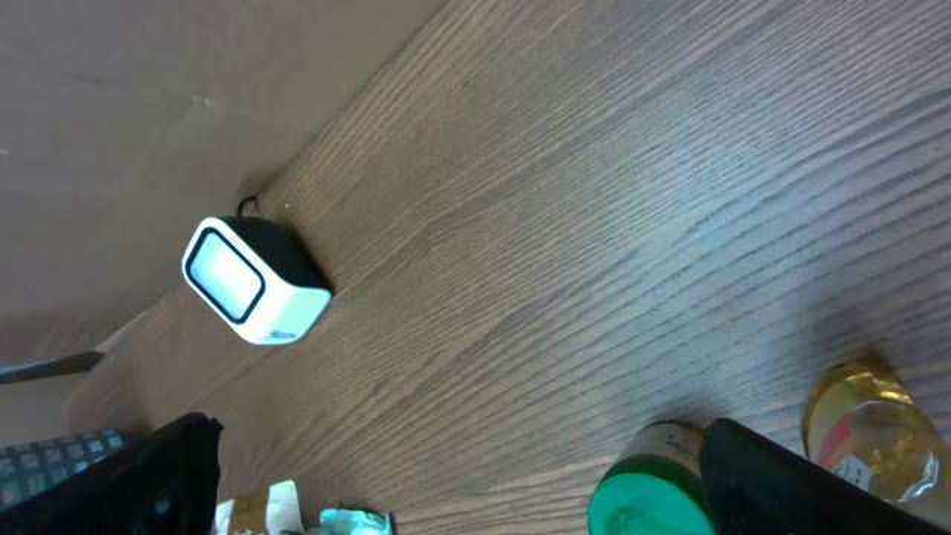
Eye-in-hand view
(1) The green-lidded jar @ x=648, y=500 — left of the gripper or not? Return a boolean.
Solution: false
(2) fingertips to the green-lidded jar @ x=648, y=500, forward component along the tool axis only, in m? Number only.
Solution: 0.101
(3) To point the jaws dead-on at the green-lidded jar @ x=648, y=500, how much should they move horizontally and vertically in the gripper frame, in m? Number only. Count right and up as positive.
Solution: [0.090, -0.138]
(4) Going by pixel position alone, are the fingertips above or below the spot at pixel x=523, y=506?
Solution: above
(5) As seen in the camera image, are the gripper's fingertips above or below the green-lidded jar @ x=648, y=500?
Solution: above
